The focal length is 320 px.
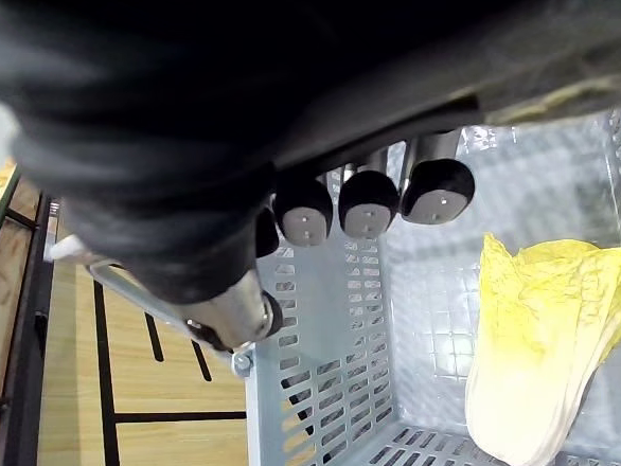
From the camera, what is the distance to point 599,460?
0.21 meters

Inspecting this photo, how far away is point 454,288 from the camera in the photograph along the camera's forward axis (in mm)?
292

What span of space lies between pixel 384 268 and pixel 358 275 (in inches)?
1.56

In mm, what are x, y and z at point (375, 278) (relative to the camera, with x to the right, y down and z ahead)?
(68, 47, 331)

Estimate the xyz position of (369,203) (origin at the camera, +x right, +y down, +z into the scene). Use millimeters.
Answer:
(18, -9, 97)

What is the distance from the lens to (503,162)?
0.922 feet

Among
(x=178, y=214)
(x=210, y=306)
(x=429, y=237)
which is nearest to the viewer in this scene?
(x=178, y=214)

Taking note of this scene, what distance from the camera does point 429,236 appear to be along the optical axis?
0.31 meters

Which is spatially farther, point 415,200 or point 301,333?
point 301,333

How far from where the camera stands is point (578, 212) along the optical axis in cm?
24.7

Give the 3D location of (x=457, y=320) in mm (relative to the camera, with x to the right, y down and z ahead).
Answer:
(132, 79, 286)

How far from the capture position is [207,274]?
6.9 cm

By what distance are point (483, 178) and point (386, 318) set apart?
0.16m

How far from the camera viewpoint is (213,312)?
8.1 cm

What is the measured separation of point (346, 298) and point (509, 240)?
14.5cm

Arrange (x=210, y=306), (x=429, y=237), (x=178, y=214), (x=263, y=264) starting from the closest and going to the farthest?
1. (x=178, y=214)
2. (x=210, y=306)
3. (x=263, y=264)
4. (x=429, y=237)

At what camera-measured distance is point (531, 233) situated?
0.26 meters

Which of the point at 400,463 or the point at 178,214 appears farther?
the point at 400,463

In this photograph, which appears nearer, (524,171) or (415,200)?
(415,200)

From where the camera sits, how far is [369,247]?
331mm

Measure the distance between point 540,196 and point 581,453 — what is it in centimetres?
19.4

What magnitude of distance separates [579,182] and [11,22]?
1.051 ft
